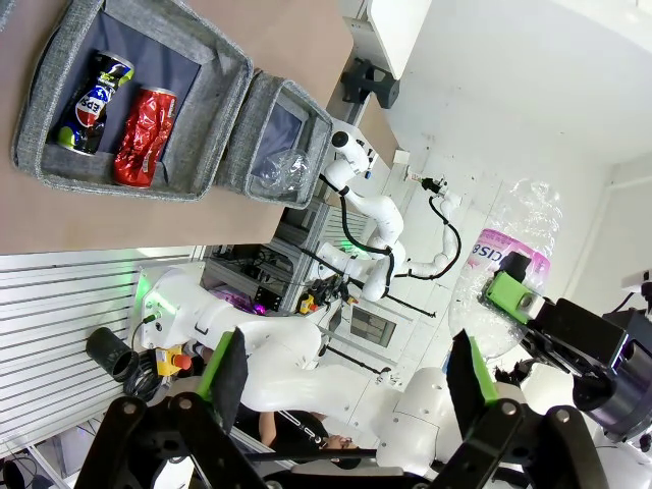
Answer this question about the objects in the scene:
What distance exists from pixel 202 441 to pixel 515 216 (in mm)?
251

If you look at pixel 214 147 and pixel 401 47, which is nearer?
pixel 214 147

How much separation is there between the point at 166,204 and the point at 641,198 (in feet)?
10.388

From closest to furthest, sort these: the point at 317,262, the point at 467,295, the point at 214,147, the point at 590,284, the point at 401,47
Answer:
the point at 467,295
the point at 214,147
the point at 401,47
the point at 317,262
the point at 590,284

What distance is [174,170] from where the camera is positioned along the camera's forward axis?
0.512 m

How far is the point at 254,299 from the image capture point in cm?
202.2

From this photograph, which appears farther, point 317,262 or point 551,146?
point 551,146

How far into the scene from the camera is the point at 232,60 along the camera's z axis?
0.473 meters

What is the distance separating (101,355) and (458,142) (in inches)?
136.22

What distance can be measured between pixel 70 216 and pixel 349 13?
121.8 centimetres

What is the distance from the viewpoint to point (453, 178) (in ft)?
11.258

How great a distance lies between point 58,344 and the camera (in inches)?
22.67

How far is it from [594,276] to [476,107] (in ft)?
6.305

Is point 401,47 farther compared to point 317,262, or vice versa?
point 317,262

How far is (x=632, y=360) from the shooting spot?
195 mm

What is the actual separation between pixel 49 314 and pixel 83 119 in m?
0.433

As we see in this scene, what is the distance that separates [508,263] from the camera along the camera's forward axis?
24.3cm

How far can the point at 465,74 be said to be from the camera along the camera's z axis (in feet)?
9.121

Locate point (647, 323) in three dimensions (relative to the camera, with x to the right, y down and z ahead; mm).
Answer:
(248, 58, 209)

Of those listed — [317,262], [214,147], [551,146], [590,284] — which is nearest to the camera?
[214,147]

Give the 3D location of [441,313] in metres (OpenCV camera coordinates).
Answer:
(1.024, 0.592, 3.314)

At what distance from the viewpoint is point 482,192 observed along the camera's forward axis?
333.0cm

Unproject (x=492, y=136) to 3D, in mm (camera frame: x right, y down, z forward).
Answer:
(1549, -1095, 3224)
